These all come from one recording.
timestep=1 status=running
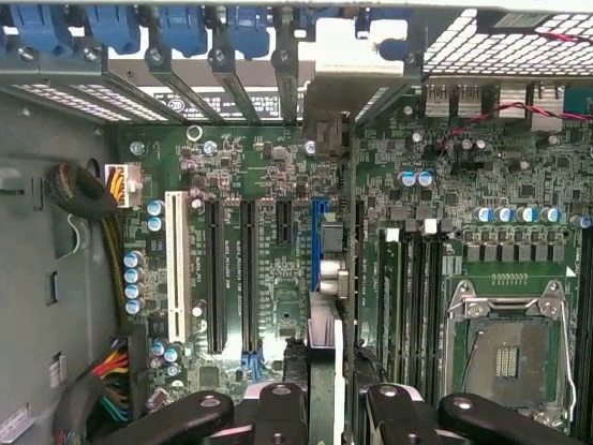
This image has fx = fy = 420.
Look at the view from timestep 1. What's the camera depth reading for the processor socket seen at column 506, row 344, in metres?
About 0.252m.
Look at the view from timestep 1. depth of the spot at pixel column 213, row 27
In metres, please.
Maybe 0.131m.
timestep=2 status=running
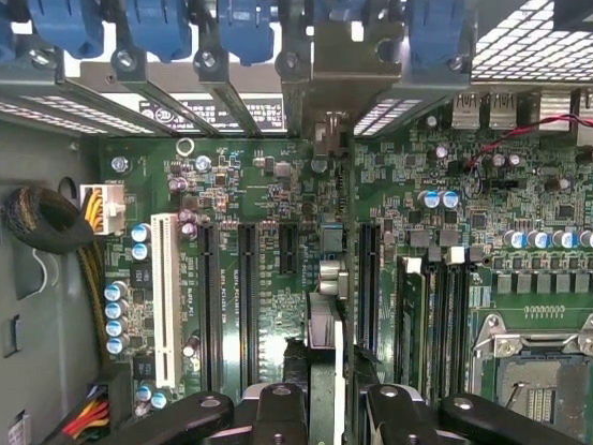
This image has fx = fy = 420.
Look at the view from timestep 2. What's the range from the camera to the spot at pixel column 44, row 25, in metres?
Estimated at 0.092m.
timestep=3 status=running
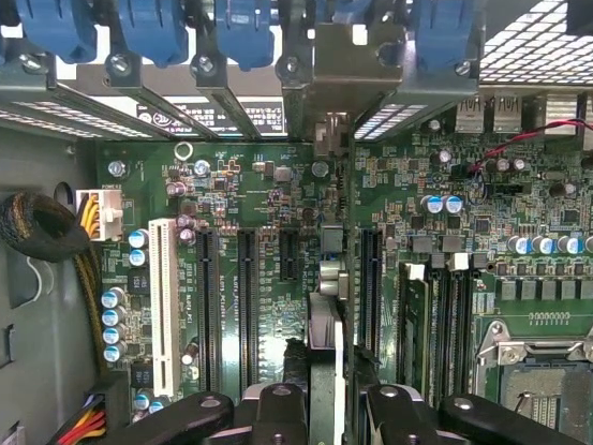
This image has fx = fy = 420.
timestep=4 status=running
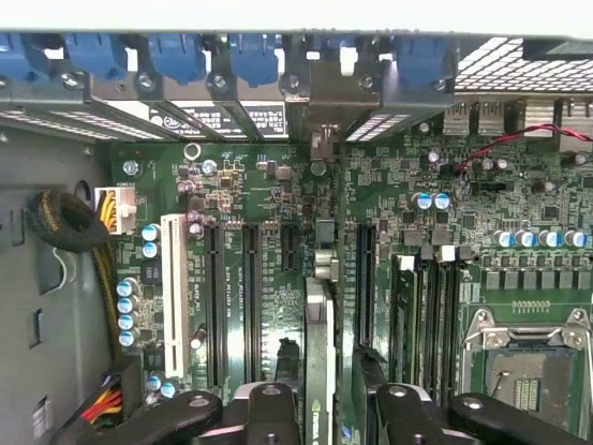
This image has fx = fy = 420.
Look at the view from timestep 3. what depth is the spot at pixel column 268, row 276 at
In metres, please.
Around 0.214m.
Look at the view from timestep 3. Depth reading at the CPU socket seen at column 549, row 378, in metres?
Roughly 0.216m.
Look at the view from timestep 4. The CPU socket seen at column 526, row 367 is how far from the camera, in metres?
Looks like 0.235m.
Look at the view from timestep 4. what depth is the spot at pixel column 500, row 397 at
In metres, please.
0.236m or so.
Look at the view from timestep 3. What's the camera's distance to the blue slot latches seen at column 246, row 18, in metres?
Estimated at 0.087m.
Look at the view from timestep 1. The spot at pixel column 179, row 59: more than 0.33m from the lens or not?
No
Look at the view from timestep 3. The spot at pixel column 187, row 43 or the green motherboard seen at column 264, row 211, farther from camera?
the green motherboard seen at column 264, row 211
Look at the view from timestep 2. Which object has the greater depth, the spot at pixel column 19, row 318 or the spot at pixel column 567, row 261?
The spot at pixel column 567, row 261 is more distant.
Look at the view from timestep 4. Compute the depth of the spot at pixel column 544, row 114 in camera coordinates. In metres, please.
0.197m or so.
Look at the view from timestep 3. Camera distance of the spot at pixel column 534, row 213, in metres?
The depth is 0.212m.
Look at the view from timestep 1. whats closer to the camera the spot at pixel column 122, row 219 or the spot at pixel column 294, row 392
Closer: the spot at pixel column 294, row 392
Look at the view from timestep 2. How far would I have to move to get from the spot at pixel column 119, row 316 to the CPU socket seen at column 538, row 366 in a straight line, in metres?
0.220m or so.
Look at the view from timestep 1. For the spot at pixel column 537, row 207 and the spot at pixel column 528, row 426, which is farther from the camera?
The spot at pixel column 537, row 207 is the more distant one.
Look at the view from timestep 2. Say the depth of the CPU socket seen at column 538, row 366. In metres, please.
Estimated at 0.220m.
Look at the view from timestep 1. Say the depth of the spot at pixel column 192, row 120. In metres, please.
Maybe 0.238m.
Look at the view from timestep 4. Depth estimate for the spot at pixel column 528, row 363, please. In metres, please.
0.235m or so.
